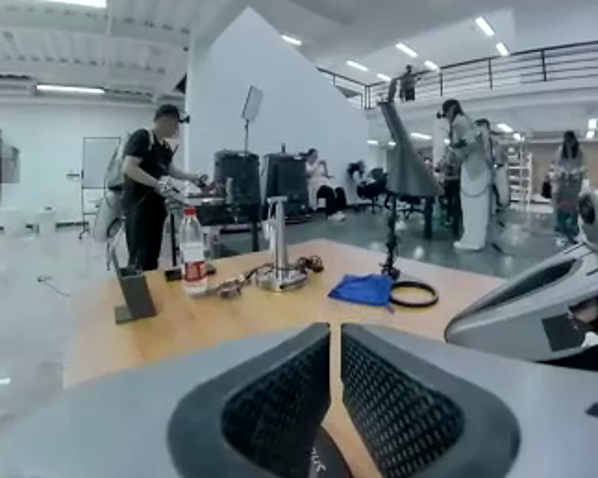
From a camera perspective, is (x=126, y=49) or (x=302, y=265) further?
(x=126, y=49)

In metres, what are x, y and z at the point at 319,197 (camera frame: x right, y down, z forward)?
(0.327, -0.678, 4.534)

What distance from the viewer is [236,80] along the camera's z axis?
3417 mm

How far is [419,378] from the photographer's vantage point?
2.72 inches

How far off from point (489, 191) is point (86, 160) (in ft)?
19.415

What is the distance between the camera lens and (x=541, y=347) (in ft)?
0.348

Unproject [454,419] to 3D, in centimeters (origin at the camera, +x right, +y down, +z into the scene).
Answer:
(3.5, 4.4, 5.6)

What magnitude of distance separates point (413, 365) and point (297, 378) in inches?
1.45

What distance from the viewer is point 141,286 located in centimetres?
60.0

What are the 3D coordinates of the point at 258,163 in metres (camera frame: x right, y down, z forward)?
(-0.561, -0.994, 3.667)

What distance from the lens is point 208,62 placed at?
3051 millimetres

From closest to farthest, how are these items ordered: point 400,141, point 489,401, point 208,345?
1. point 489,401
2. point 208,345
3. point 400,141

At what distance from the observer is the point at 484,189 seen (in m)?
2.374

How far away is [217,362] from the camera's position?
0.085 metres

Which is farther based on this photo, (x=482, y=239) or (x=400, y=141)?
(x=482, y=239)

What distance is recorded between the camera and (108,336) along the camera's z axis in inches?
20.53

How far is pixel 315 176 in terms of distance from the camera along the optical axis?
14.789 ft

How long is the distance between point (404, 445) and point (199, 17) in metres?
3.867

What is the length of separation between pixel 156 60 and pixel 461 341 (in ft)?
17.288

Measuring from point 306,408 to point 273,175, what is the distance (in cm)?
407.1

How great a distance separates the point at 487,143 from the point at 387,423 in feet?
9.980

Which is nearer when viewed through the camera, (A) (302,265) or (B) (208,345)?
(B) (208,345)

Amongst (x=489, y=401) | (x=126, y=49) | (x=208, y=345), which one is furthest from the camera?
(x=126, y=49)
